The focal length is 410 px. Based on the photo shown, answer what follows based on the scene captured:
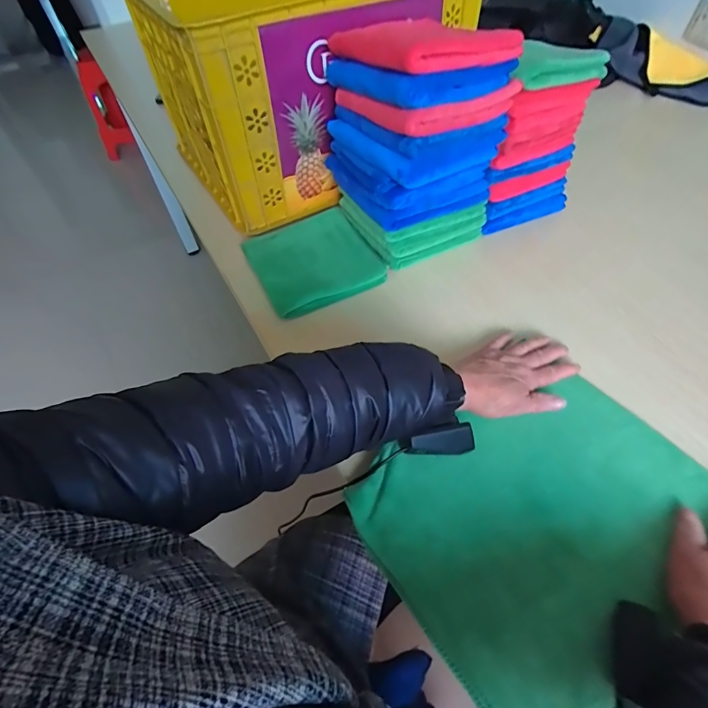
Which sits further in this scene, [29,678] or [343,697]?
[343,697]

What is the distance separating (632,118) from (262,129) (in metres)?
0.97

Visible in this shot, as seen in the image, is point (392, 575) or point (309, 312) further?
point (309, 312)

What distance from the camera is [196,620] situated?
0.619 feet

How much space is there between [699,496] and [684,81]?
1.20 m

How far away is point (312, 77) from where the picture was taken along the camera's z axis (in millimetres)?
602

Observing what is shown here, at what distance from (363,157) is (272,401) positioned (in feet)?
1.37

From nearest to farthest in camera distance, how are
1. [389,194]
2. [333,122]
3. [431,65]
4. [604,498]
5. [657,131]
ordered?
[604,498], [431,65], [389,194], [333,122], [657,131]

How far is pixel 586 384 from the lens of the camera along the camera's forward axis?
1.566 ft

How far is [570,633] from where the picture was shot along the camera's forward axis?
337 mm

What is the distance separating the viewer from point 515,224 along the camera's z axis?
70.0cm

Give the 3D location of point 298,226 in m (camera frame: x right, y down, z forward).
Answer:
(-0.091, -0.210, 0.678)

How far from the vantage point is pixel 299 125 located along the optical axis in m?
0.63

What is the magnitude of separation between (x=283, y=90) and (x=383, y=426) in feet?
1.74

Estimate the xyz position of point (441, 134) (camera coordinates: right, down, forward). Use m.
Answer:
(0.107, -0.269, 0.505)

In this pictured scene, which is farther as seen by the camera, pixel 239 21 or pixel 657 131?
pixel 657 131

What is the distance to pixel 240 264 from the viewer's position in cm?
66.7

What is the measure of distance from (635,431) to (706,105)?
1089mm

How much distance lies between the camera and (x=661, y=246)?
674mm

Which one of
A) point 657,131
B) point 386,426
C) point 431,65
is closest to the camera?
point 386,426

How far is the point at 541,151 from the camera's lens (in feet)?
2.11

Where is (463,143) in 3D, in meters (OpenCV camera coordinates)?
(0.141, -0.272, 0.533)

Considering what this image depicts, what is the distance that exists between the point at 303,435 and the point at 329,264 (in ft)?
1.14
